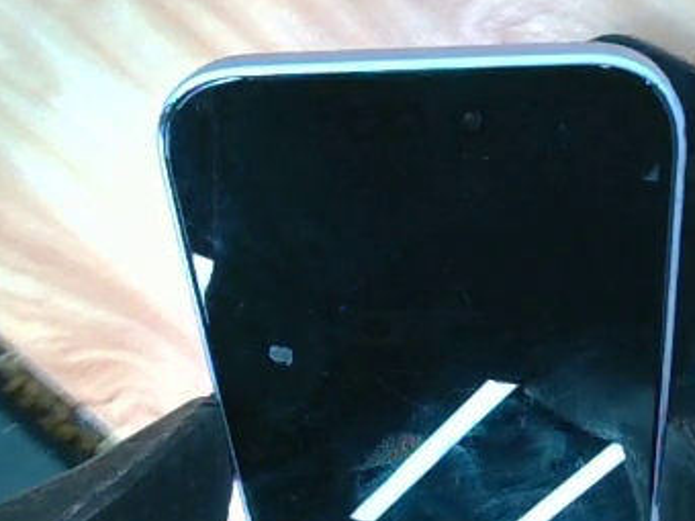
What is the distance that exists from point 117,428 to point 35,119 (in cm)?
9.7

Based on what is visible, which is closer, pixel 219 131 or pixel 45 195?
pixel 219 131

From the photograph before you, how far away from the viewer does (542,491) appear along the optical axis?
0.457 feet

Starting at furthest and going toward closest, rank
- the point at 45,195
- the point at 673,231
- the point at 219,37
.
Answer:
the point at 45,195
the point at 219,37
the point at 673,231

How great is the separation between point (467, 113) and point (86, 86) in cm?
18.1

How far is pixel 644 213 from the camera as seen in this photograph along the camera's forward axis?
115 mm

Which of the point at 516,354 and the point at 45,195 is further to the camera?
the point at 45,195

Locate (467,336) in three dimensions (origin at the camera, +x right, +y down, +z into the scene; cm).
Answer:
(1.8, 1.1, 12.9)

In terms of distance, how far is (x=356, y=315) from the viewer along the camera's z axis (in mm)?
130

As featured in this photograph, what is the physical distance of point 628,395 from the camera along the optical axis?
0.129 m

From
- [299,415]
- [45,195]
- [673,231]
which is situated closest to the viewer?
[673,231]

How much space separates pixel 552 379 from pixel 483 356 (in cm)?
1.1

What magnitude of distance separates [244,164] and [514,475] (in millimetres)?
65

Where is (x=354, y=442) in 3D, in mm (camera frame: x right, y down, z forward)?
(2, 29, 141)

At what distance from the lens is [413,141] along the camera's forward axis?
0.117 m

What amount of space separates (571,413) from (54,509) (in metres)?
0.074

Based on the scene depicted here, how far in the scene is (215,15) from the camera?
0.249m

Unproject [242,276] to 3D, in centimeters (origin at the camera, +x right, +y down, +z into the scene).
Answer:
(-1.5, 0.3, 13.0)

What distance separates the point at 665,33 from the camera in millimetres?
204

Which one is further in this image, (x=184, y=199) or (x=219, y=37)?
(x=219, y=37)

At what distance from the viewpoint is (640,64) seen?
108mm

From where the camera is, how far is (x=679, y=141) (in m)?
0.111
